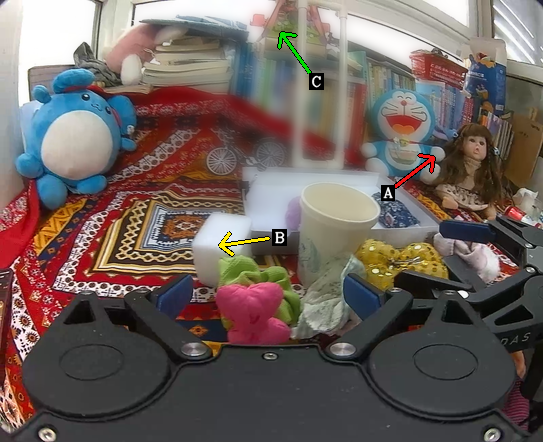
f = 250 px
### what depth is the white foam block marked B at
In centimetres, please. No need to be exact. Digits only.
22

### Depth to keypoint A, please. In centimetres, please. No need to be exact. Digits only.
53

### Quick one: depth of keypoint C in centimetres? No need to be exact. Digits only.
54

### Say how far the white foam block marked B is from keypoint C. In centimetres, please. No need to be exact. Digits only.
60

